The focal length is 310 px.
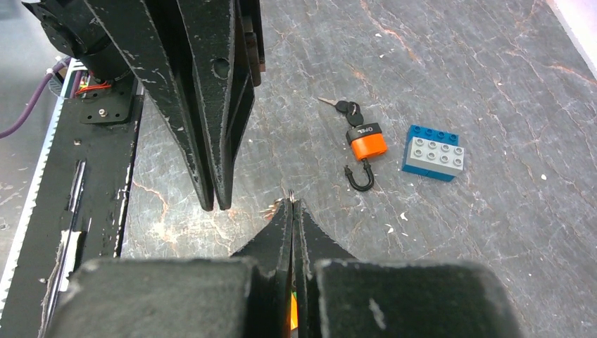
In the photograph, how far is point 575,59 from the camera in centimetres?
48.8

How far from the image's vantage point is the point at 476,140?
0.426 m

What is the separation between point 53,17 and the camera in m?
0.342

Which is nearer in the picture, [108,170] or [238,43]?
[238,43]

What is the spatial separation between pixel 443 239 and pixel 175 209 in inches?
13.23

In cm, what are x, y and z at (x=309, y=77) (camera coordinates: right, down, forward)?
(1.9, -14.5, 47.5)

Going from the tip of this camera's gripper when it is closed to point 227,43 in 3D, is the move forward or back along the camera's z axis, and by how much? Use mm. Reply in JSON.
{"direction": "back", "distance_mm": 23}

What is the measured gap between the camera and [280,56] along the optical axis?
49.3 cm

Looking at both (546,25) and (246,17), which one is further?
(546,25)

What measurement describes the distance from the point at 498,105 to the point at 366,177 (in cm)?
24.0

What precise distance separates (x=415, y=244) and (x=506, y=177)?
0.161m

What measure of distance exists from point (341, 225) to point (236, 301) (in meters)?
0.355

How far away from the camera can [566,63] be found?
0.485 meters

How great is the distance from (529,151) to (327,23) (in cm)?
36.8

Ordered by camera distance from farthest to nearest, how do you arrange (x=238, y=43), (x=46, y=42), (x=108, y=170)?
(x=46, y=42), (x=108, y=170), (x=238, y=43)

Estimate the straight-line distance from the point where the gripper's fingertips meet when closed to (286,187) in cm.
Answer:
24.9

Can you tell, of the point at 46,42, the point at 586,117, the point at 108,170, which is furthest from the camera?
the point at 46,42

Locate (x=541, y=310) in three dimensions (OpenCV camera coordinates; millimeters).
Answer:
(272, 156, 336)

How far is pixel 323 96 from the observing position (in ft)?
1.507

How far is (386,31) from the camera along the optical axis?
0.516 metres

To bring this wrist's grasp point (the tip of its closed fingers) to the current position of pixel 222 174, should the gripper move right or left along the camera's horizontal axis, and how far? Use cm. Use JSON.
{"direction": "left", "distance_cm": 3.8}

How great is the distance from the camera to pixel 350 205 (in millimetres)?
388

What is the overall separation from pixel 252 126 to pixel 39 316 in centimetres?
33.1

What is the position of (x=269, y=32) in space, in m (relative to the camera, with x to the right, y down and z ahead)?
(-0.047, -0.233, 0.515)

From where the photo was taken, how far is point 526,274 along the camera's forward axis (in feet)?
1.155

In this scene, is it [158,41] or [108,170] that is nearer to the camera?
[158,41]

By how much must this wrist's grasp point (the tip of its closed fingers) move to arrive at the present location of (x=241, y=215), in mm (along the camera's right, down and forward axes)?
(-69, 40, 234)
